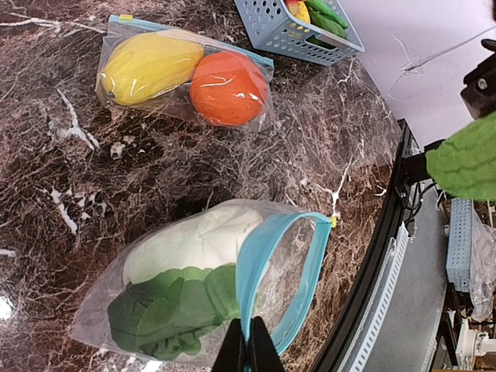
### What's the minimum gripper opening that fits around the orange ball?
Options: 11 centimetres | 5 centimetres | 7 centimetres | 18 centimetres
7 centimetres

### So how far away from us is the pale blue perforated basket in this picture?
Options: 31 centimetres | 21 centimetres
31 centimetres

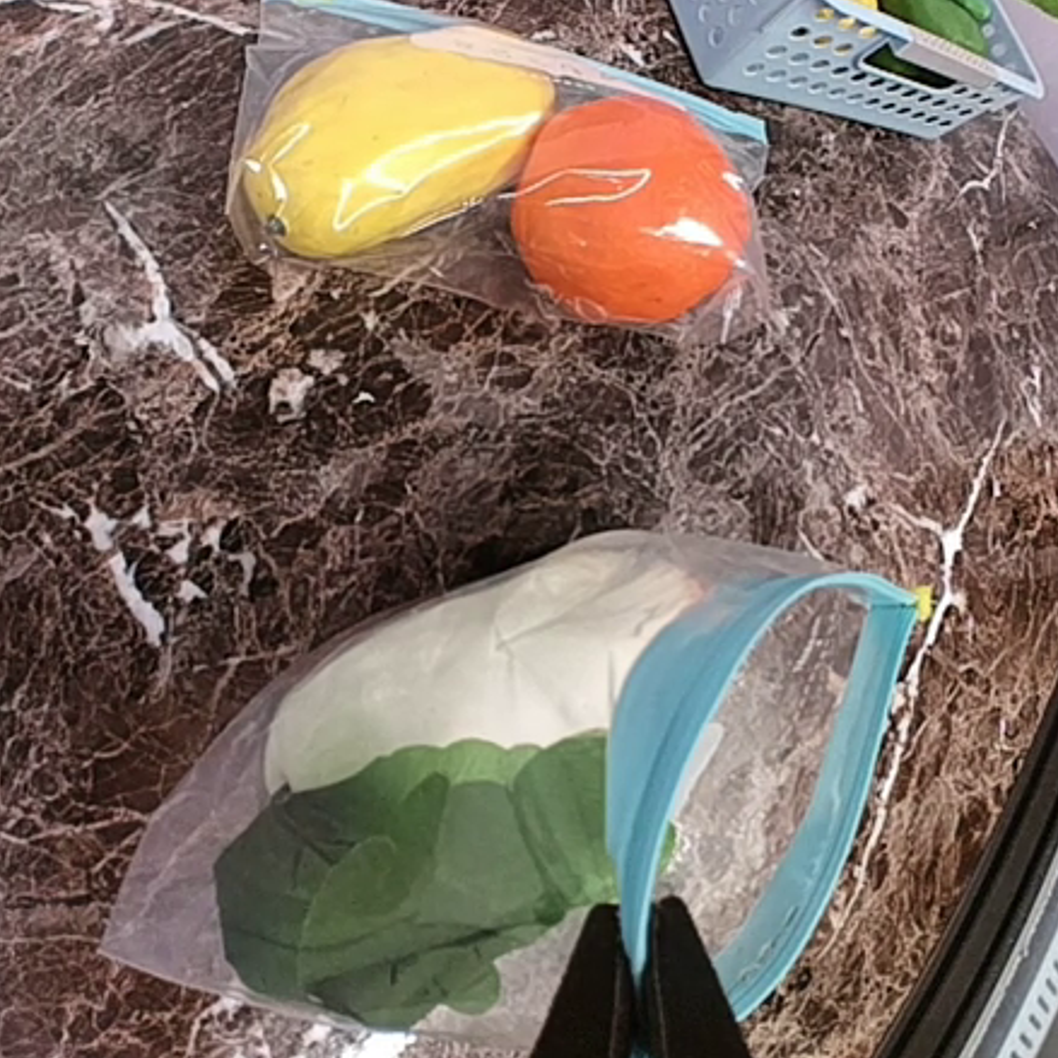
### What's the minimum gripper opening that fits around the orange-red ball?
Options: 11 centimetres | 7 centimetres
7 centimetres

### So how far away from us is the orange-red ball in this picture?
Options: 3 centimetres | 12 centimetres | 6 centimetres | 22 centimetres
22 centimetres

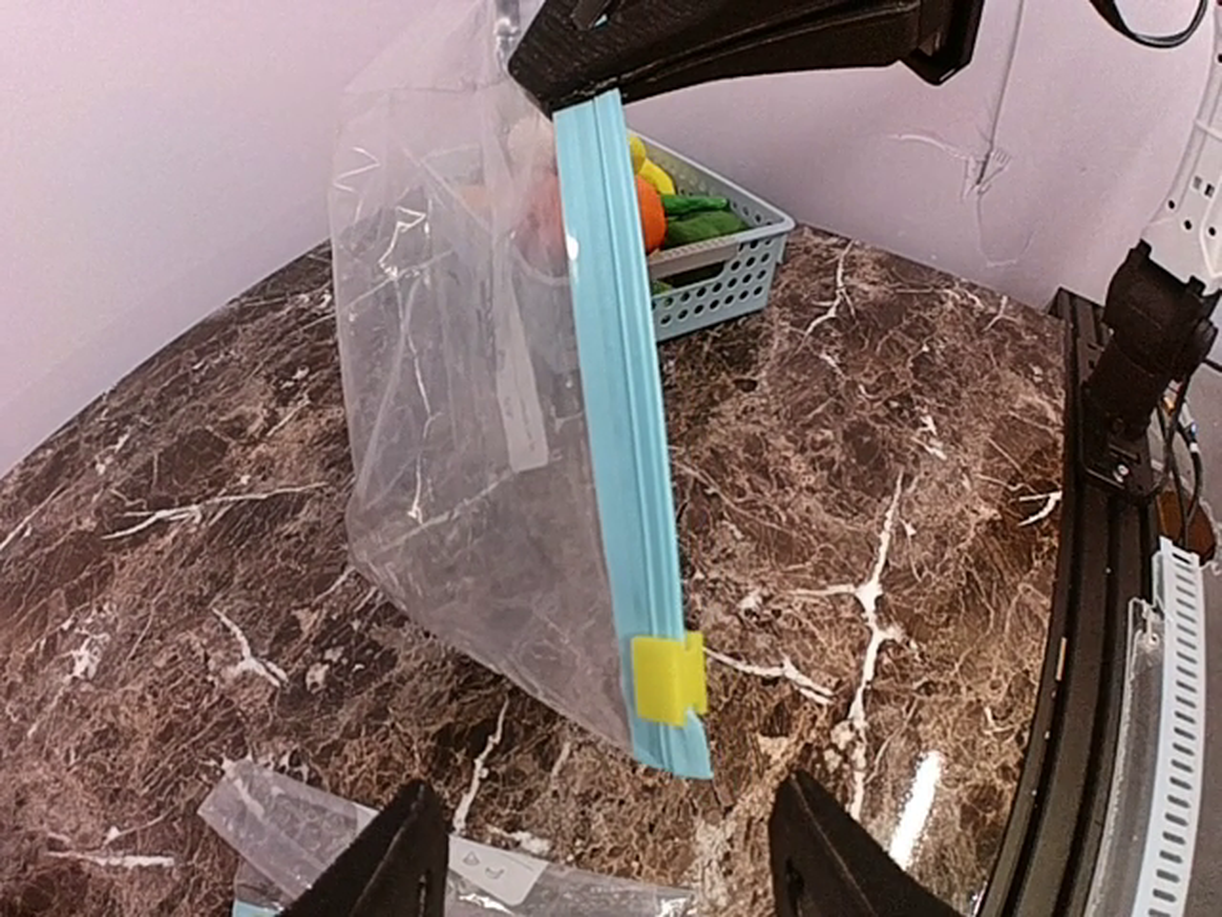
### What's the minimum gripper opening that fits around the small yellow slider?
1 centimetre

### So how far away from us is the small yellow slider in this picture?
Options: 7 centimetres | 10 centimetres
10 centimetres

